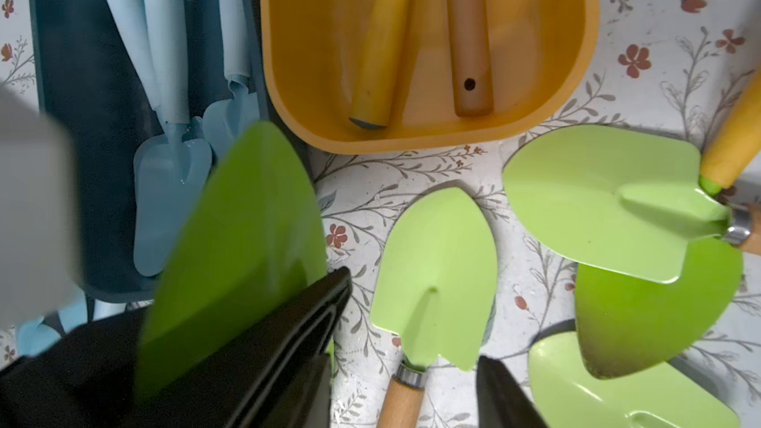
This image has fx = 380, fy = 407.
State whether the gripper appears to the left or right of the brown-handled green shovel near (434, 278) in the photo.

left

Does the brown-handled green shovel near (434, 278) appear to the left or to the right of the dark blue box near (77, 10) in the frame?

right

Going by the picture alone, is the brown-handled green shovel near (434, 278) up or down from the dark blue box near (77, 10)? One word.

down

